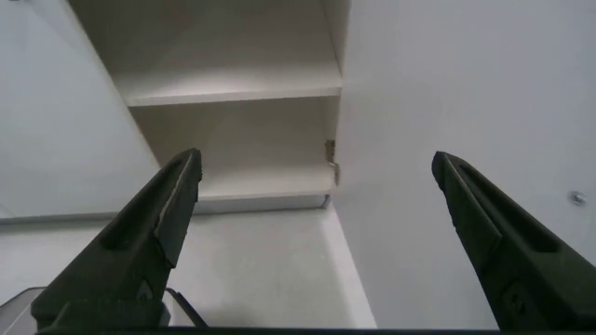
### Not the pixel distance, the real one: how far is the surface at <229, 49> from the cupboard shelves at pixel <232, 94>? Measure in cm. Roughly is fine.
around 14cm

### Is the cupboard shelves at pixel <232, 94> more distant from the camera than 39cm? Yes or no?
yes

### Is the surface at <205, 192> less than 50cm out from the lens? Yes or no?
no

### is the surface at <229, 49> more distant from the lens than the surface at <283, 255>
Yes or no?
no

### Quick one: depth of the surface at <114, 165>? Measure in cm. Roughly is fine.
around 62cm

